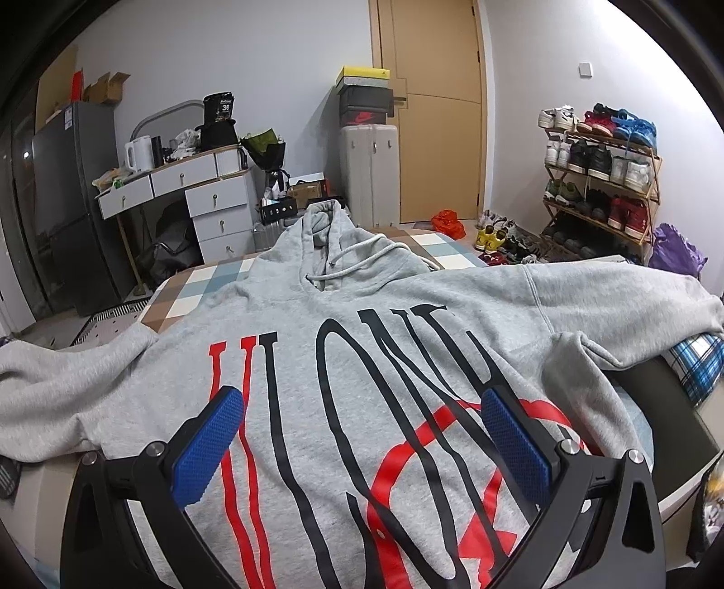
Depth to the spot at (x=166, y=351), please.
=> around 30 cm
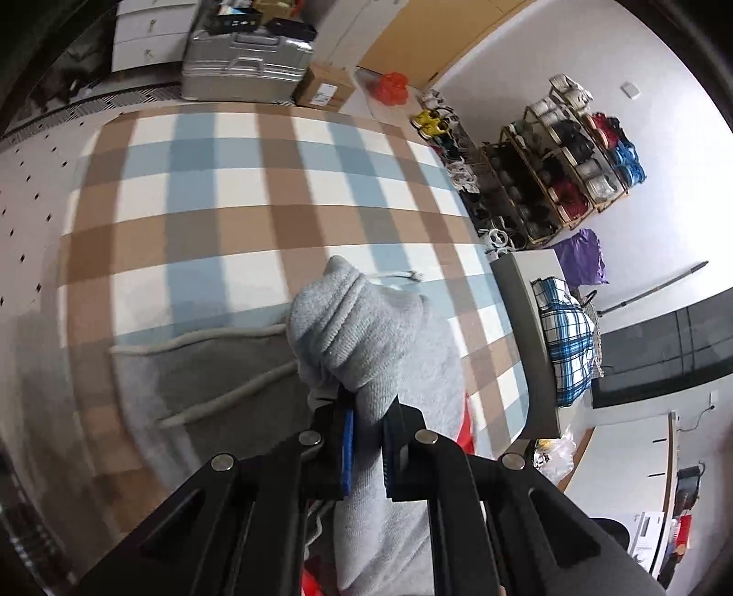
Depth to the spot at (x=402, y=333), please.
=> around 11 cm
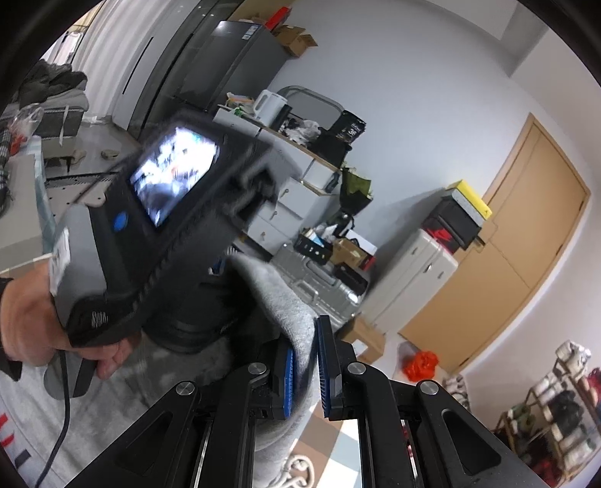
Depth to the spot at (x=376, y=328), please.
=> around 122 cm
